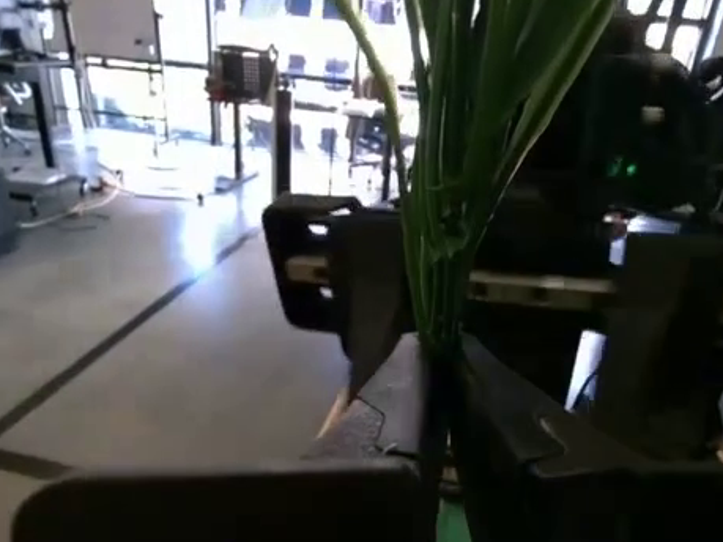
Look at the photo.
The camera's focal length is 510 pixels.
Query: If I'm looking through this camera, how far away is the spot at pixel (117,30)?
Result: 459.7 cm
Query: What depth would a depth sensor at the camera report for the spot at pixel (356,144)?
Result: 436.1 cm
Query: Tell me how far into the scene the spot at pixel (619,336) sits, measured from the camera.
Result: 15.5 cm
Query: Looking at this photo, what's the depth of the spot at pixel (496,293)?
Result: 17.0 cm
Query: Out of the spot at pixel (652,391) and the spot at pixel (322,81), which is closer in?
Result: the spot at pixel (652,391)
Query: Tell me the distance from the camera to the spot at pixel (504,37).
Result: 8.7 cm
